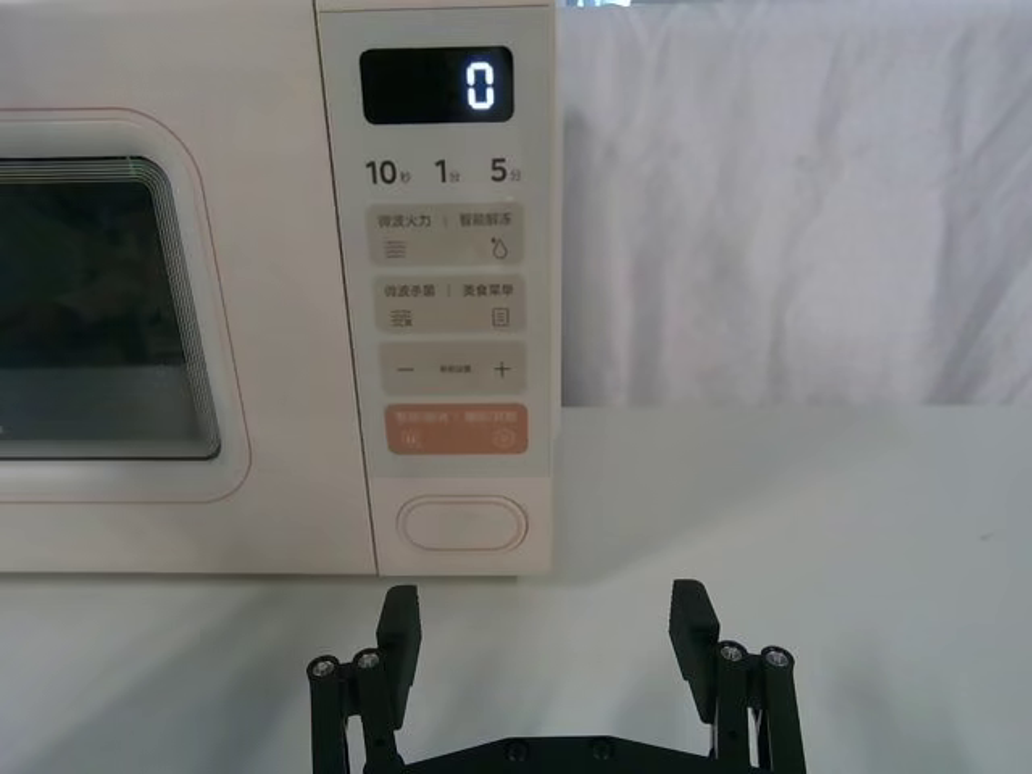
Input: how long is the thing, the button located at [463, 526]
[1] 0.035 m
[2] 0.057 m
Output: 2
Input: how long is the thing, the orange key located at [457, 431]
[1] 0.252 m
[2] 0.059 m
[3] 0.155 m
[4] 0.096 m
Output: 2
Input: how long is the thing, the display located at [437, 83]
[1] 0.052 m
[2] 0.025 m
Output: 1
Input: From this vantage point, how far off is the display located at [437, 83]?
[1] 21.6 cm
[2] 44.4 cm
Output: 1
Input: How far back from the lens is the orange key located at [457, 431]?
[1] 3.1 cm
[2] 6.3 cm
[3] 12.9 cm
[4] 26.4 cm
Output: 4
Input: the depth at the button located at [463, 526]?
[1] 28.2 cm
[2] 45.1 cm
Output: 1
